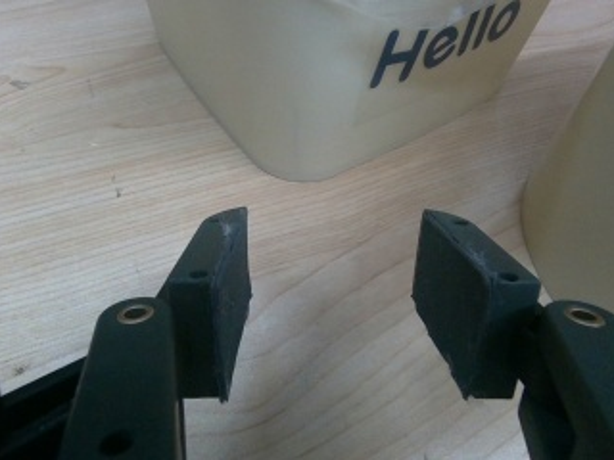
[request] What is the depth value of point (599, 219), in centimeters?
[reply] Point (599, 219) sits about 12.4 cm away.
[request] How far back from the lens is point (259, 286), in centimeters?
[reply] The depth is 14.1 cm.
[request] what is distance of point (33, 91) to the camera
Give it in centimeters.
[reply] About 19.0 cm from the camera.
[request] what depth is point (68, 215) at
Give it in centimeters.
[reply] About 15.3 cm.
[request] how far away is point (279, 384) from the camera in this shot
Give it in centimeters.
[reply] Looks like 12.4 cm.
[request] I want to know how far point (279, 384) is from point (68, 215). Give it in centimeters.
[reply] Roughly 10.1 cm.
